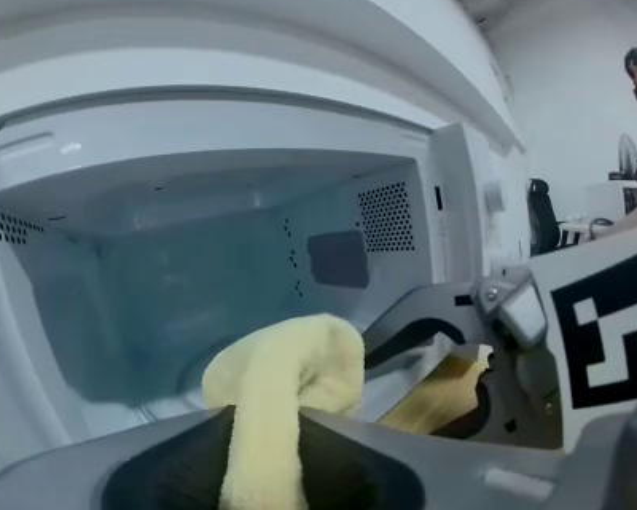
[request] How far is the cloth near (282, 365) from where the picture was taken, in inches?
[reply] 3.6 inches
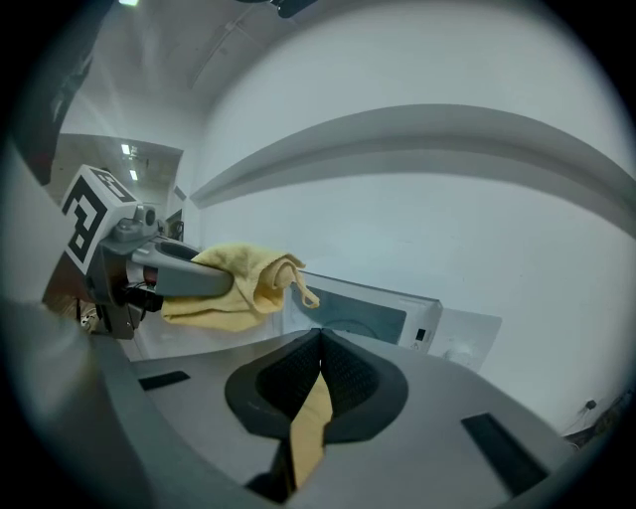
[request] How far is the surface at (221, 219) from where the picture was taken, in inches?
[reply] 47.6 inches
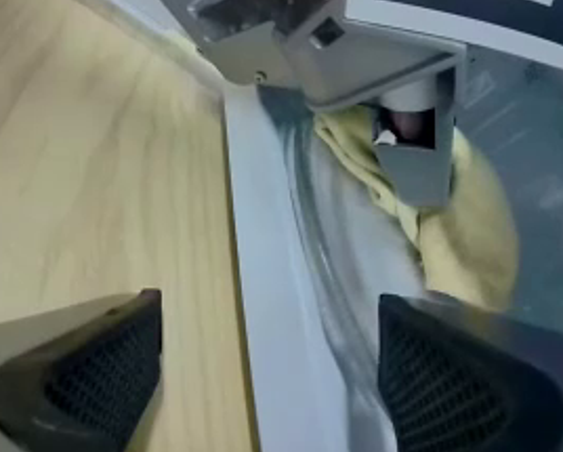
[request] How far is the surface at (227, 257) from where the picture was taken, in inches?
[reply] 6.3 inches
